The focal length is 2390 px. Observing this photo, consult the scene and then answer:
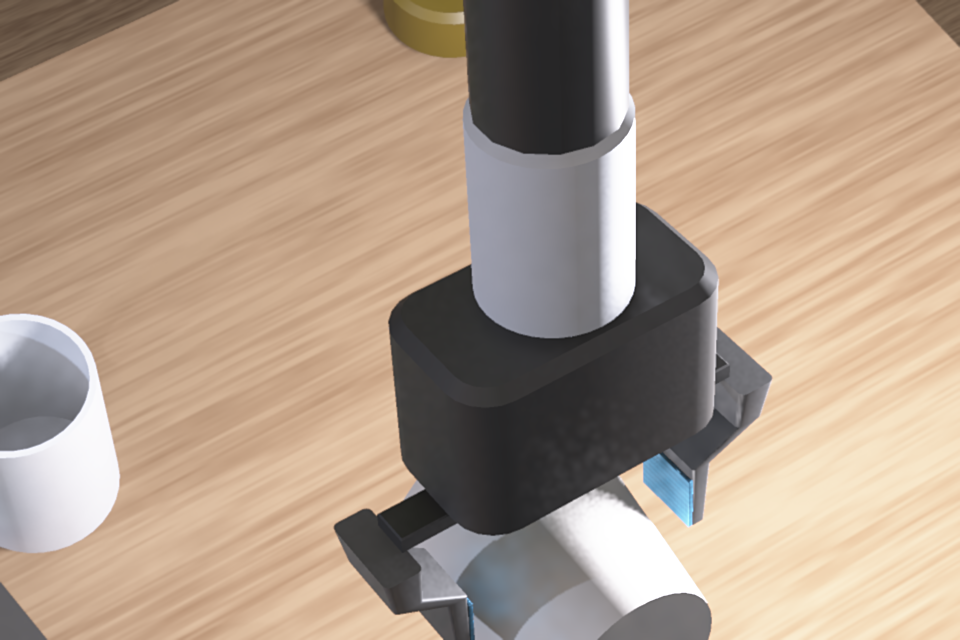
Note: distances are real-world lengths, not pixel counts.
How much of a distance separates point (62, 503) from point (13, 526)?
2.7 centimetres

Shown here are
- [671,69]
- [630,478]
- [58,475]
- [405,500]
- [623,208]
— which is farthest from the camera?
[671,69]

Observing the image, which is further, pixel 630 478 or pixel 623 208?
pixel 630 478

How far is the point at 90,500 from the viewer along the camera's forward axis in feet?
3.496

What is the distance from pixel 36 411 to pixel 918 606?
0.414 m

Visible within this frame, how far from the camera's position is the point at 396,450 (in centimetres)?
111.1

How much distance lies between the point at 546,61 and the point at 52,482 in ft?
1.694

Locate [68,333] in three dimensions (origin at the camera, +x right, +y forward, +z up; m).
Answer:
(-0.179, 1.040, -0.006)

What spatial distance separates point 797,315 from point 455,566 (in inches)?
18.33

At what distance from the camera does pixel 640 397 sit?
0.663 m

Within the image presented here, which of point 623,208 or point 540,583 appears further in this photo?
point 540,583

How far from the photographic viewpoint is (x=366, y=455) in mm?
1109

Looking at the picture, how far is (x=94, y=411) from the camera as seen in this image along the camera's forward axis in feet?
3.371

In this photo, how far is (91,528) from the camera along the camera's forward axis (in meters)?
1.083

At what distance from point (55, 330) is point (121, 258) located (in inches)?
5.07

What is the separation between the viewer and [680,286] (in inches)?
25.75

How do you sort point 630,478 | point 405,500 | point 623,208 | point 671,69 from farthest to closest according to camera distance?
point 671,69 → point 630,478 → point 405,500 → point 623,208

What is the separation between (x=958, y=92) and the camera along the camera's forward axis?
4.040ft

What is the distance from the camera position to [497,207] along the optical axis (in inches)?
24.08

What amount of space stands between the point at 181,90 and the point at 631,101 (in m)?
0.643

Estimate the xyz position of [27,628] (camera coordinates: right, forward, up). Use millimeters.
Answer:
(-201, 1059, -137)

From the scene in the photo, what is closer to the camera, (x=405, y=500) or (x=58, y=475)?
(x=405, y=500)

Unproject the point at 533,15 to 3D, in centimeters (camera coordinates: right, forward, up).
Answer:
(1.3, 56.6, 7.2)
